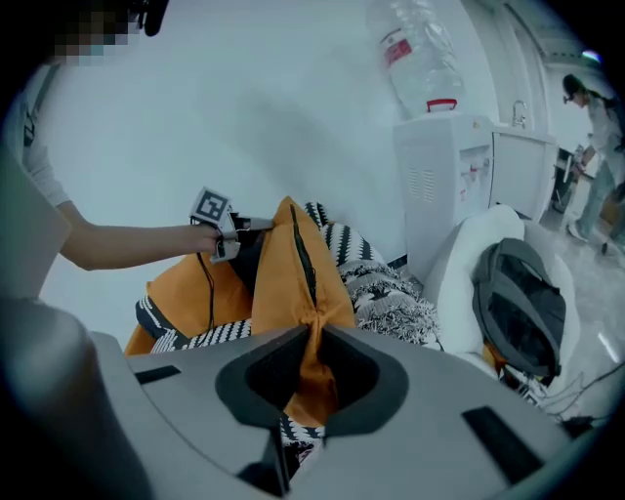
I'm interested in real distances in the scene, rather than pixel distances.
The spot at pixel (442,229) lies at a distance from the spot at pixel (252,156) of about 30 in.
The difference in camera distance, the spot at pixel (222,128) minus the spot at pixel (408,348), is 13 in.
Along the camera's viewing axis, the spot at pixel (350,340) is 3 in out.
The estimated depth of the spot at pixel (252,156) from the camera is 19 in.
The camera is separated from the spot at pixel (361,240) by 17 in.
The camera sees the spot at pixel (404,184) at a depth of 22 in.
